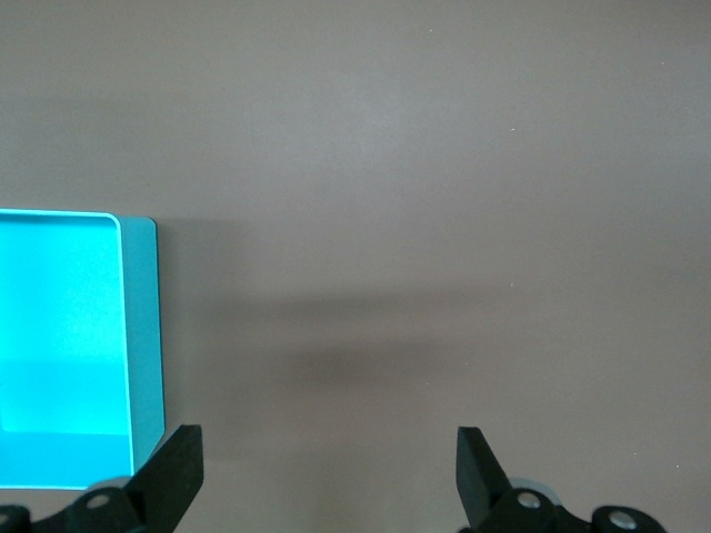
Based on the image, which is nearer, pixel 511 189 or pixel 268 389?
pixel 511 189

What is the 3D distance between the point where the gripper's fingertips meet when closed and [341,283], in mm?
401

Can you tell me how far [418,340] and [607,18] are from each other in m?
0.45

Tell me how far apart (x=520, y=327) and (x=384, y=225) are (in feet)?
0.74

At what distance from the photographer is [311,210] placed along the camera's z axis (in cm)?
54.5

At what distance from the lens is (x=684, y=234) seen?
0.55 meters

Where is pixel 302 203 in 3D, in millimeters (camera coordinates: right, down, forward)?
(-71, -85, 544)

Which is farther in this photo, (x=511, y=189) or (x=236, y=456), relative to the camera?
(x=236, y=456)

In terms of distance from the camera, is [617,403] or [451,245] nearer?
[451,245]

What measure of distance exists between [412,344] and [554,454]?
264mm

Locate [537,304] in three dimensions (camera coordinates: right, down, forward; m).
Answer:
(0.236, 0.044, 0.568)

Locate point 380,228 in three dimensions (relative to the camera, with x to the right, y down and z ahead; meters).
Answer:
(0.027, -0.055, 0.550)

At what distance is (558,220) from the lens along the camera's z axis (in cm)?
54.9

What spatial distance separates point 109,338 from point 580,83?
2.243ft

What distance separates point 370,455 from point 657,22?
0.66 m

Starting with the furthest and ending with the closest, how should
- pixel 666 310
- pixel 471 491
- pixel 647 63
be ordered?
1. pixel 666 310
2. pixel 647 63
3. pixel 471 491

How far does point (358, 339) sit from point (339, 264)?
0.339 ft

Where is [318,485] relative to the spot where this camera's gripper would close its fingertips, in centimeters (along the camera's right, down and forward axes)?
(-4.8, 24.5, 44.9)

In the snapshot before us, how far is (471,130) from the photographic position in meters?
0.53

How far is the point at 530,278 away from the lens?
1.843 ft

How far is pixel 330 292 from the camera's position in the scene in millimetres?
564

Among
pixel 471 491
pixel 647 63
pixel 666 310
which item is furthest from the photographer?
pixel 666 310

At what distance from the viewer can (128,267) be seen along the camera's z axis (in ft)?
1.53

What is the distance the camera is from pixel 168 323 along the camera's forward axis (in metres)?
0.57

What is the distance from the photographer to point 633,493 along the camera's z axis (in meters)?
0.62

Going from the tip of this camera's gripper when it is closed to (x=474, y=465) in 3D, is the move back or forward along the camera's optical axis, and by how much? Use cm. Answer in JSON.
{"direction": "back", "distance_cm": 4.0}

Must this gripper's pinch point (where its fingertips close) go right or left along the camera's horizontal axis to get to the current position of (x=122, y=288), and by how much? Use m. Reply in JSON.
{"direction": "left", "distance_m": 0.240}
